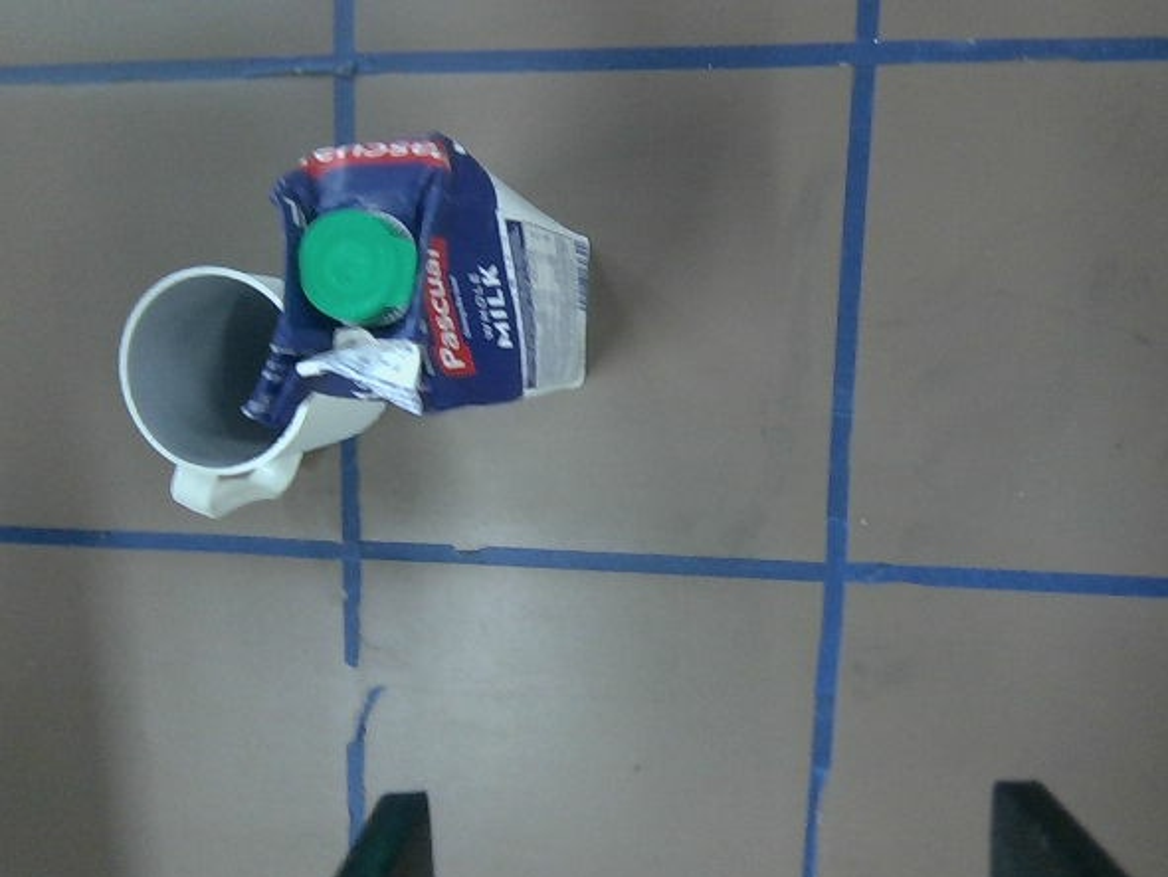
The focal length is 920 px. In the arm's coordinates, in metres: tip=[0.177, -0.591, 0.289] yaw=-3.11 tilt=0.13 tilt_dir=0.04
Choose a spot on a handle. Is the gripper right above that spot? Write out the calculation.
Handle: pixel (208, 493)
Spot straight below the gripper: (743, 538)
Error right in the picture ≈ -0.220 m
Error up in the picture ≈ 0.032 m
Picture right, in the arm's axes = (cos(yaw), sin(yaw)) = (cos(-3.11), sin(-3.11)) = (-1.000, -0.032)
Picture up, in the arm's axes = (-sin(yaw), cos(yaw)) = (0.032, -1.000)
Move = error right * picture right + error up * picture up = -0.220 * (-1.000, -0.032) + 0.032 * (0.032, -1.000) = (0.221, -0.025) m
Goal = tip + move = (0.177, -0.591) + (0.221, -0.025) = (0.398, -0.616) m
Length of the move = sqrt(0.221^2 + (-0.025)^2) = 0.222 m
Lined up (within 0.02 m)? 0.222 >= 0.02, so no
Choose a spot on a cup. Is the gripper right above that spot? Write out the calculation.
Cup: pixel (194, 341)
Spot straight below the gripper: (743, 538)
Error right in the picture ≈ -0.236 m
Error up in the picture ≈ 0.097 m
Picture right, in the arm's axes = (cos(yaw), sin(yaw)) = (cos(-3.11), sin(-3.11)) = (-1.000, -0.032)
Picture up, in the arm's axes = (-sin(yaw), cos(yaw)) = (0.032, -1.000)
Move = error right * picture right + error up * picture up = -0.236 * (-1.000, -0.032) + 0.097 * (0.032, -1.000) = (0.239, -0.089) m
Goal = tip + move = (0.177, -0.591) + (0.239, -0.089) = (0.416, -0.680) m
Length of the move = sqrt(0.239^2 + (-0.089)^2) = 0.255 m
Lined up (within 0.02 m)? 0.255 >= 0.02, so no
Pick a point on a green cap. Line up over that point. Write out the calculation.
Green cap: pixel (359, 256)
Spot straight below the gripper: (743, 538)
Error right in the picture ≈ -0.101 m
Error up in the picture ≈ 0.111 m
Picture right, in the arm's axes = (cos(yaw), sin(yaw)) = (cos(-3.11), sin(-3.11)) = (-1.000, -0.032)
Picture up, in the arm's axes = (-sin(yaw), cos(yaw)) = (0.032, -1.000)
Move = error right * picture right + error up * picture up = -0.101 * (-1.000, -0.032) + 0.111 * (0.032, -1.000) = (0.105, -0.108) m
Goal = tip + move = (0.177, -0.591) + (0.105, -0.108) = (0.282, -0.699) m
Length of the move = sqrt(0.105^2 + (-0.108)^2) = 0.151 m
Lined up before moving (within 0.02 m)? 0.151 >= 0.02, so no
